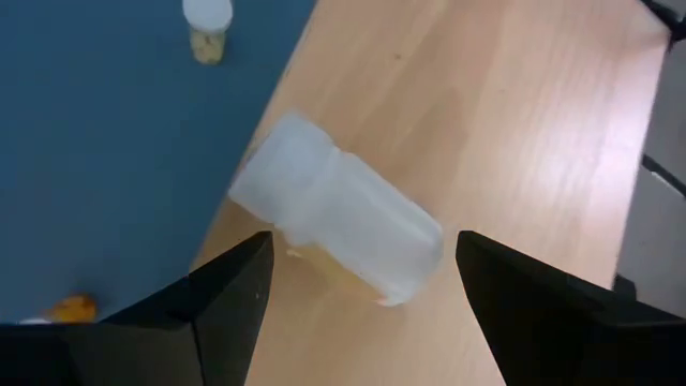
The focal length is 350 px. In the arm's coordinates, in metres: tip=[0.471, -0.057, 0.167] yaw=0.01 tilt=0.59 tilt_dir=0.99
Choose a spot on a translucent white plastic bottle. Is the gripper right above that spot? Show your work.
Translucent white plastic bottle: pixel (338, 209)
Going straight down, the gripper lands at: (374, 248)
Error right in the image ≈ -0.013 m
Error up in the image ≈ 0.011 m
Image right, in the arm's axes = (cos(yaw), sin(yaw)) = (cos(0.01), sin(0.01)) = (1.000, 0.010)
Image up, in the arm's axes = (-sin(yaw), cos(yaw)) = (-0.010, 1.000)
Move = error right × image right + error up × image up = -0.013 × (1.000, 0.010) + 0.011 × (-0.010, 1.000) = (-0.013, 0.011) m
New position = tip + move = (0.471, -0.057) + (-0.013, 0.011) = (0.458, -0.046) m
Distance to move = √((-0.013)² + 0.011²) = 0.017 m
Lined up (within 0.02 m)? 0.017 < 0.02, so yes
